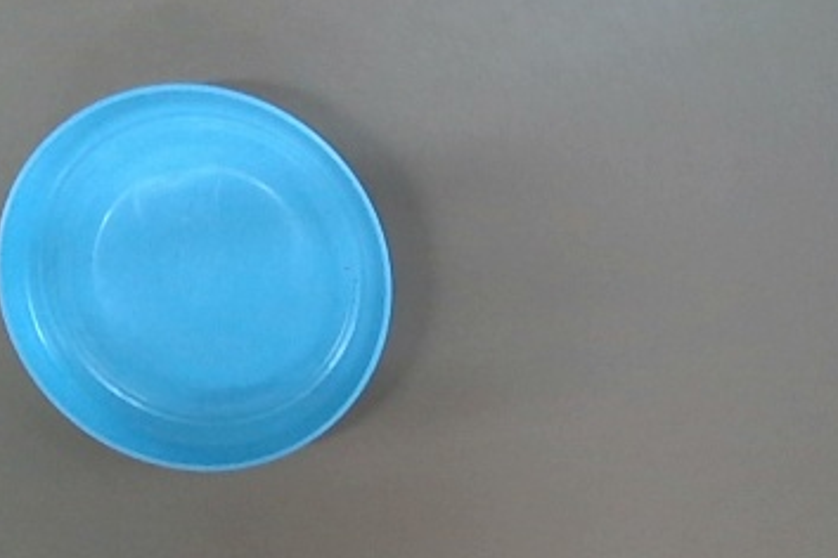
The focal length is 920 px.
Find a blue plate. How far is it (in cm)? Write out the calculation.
Position in the image: (195, 277)
Edges: (194, 86), (194, 469)
Apparent size = 469 − 86 = 383 px
Real size ≈ 19.6 cm
Distance = focal length × real size ÷ apparent size = 920 × 19.6 ÷ 383 = 47.1 cm
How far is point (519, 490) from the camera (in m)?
0.516
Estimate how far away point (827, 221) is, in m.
0.471
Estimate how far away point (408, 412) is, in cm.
50.2
